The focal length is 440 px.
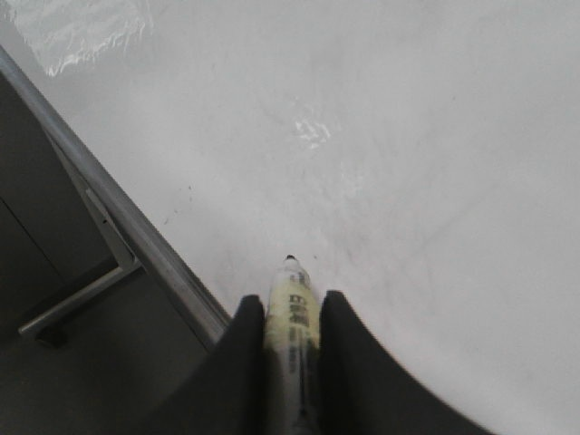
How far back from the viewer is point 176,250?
0.309m

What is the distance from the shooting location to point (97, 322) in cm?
124.9

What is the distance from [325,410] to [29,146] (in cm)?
96.5

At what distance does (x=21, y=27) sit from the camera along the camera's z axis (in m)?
0.460

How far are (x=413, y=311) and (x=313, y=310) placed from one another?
120mm

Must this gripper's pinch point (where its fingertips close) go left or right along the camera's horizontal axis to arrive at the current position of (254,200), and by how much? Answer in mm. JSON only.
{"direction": "left", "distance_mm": 25}

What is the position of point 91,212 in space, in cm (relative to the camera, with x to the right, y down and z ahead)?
(-49.2, 1.1, 108.3)

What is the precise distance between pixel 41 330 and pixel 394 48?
1280 millimetres

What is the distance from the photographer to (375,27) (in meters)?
0.228

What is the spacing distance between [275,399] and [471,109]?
0.539 feet

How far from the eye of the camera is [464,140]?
7.95 inches

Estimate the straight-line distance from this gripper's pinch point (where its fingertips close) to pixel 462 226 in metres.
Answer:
0.116

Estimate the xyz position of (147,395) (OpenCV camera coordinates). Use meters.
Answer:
(-0.368, 0.471, 1.123)

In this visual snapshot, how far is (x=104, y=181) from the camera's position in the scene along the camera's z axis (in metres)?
0.359

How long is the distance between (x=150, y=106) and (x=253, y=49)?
0.102 m

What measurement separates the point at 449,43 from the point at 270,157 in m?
0.114

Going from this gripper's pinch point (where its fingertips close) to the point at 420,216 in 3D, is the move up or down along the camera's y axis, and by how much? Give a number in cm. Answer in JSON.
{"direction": "up", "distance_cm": 2.8}

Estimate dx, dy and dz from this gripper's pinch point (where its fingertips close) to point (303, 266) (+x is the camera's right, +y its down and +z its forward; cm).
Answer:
(0.5, 0.2, 13.3)

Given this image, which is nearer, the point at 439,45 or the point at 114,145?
the point at 439,45

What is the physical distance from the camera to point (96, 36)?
1.237 feet

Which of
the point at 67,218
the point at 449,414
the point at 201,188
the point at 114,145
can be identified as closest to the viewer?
the point at 449,414

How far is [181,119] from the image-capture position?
1.024ft

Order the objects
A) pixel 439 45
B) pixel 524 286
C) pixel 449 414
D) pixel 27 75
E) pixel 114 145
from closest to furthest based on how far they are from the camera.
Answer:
pixel 449 414 → pixel 524 286 → pixel 439 45 → pixel 114 145 → pixel 27 75

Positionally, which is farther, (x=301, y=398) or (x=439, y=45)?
(x=439, y=45)

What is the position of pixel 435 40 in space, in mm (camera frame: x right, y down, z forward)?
(67, -79, 210)

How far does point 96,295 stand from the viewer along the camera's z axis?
129.6cm

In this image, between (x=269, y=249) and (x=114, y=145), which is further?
(x=114, y=145)
